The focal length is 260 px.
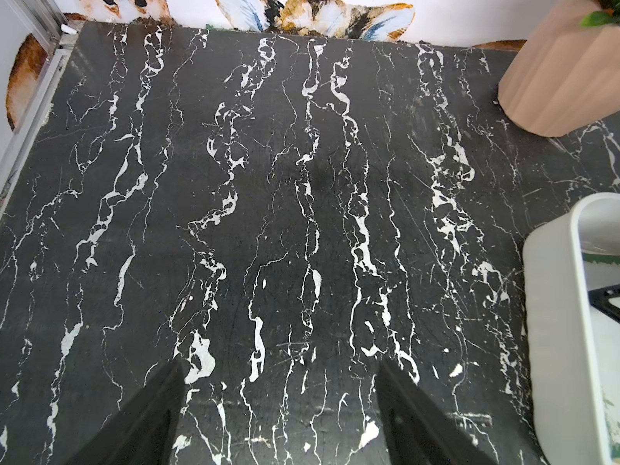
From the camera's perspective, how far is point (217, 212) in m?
0.277

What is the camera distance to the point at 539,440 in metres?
0.256

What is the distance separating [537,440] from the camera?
257 millimetres

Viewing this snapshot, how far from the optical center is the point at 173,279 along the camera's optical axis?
9.77 inches

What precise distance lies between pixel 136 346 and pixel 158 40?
37.7 centimetres

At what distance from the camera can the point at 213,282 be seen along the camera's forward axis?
0.830 ft

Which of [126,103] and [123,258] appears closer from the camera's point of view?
[123,258]

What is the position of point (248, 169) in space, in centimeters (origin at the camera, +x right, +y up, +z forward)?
(-7.4, 7.0, 29.8)

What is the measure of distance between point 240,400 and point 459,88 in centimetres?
44.6

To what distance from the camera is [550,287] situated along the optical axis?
26.3 centimetres

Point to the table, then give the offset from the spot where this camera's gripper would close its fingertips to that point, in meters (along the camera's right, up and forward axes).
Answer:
(280,161), offset (-0.026, 0.128, 0.211)

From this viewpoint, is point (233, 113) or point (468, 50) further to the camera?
point (468, 50)

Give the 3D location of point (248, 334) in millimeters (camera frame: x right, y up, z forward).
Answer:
(-59, -90, 243)

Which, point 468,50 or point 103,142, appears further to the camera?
point 468,50

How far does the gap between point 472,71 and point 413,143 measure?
6.21 inches

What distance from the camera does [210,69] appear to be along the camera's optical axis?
1.104 ft

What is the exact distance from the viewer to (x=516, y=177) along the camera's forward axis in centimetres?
34.3

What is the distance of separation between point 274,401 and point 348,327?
91mm
